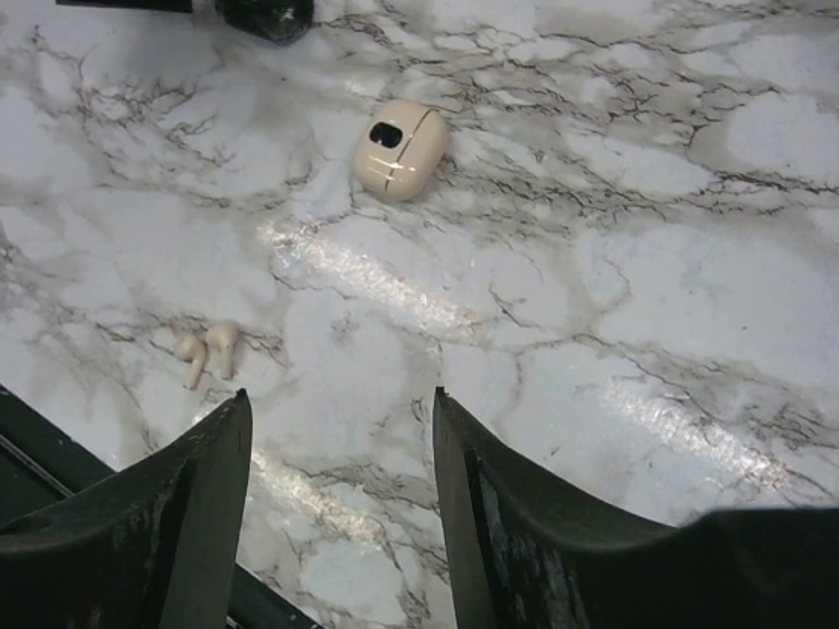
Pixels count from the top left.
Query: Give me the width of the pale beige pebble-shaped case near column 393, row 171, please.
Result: Approximately 42 millimeters.
